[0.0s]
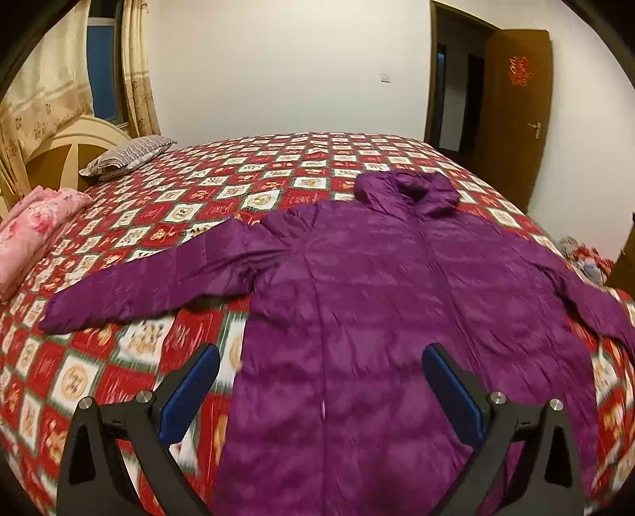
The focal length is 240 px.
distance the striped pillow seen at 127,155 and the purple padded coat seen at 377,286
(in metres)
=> ~1.369m
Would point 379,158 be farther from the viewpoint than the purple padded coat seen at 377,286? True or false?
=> True
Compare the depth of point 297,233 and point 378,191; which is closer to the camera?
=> Point 297,233
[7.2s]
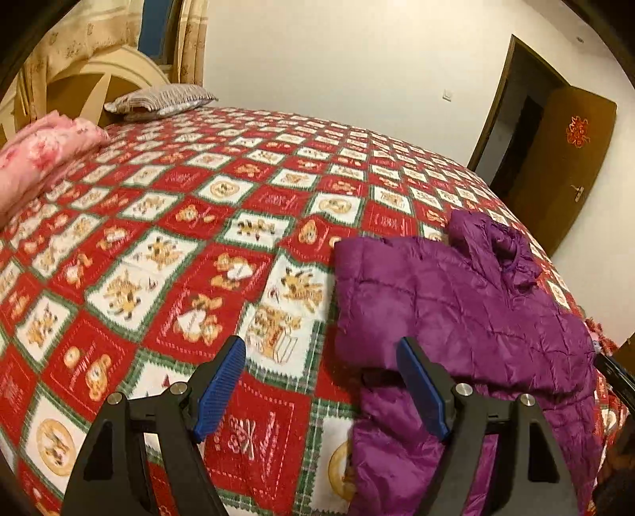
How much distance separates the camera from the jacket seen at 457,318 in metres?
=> ~0.214m
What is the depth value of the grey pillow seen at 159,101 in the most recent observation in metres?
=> ~0.703m
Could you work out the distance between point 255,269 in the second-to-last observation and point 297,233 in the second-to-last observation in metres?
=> ~0.089m
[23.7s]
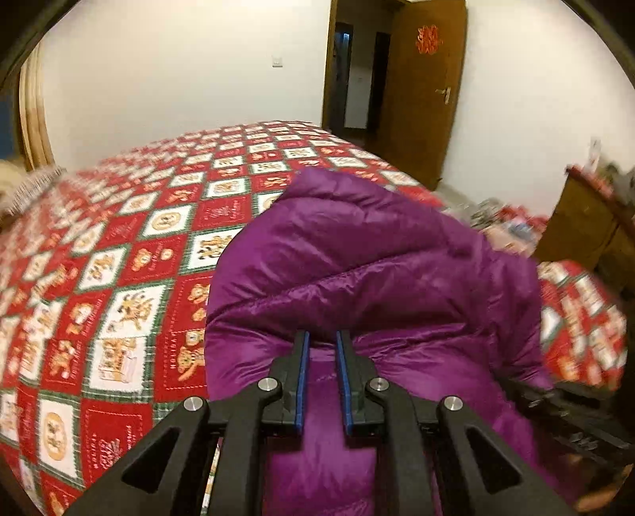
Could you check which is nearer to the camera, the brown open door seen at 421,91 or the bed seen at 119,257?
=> The bed
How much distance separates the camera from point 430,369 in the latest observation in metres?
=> ~0.117m
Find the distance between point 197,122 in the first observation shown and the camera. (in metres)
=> ~1.660m
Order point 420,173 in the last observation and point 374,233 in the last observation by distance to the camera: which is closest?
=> Point 374,233 in the last observation
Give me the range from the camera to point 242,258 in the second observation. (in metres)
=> ~0.261m
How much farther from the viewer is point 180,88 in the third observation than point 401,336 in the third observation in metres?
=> ~1.092m
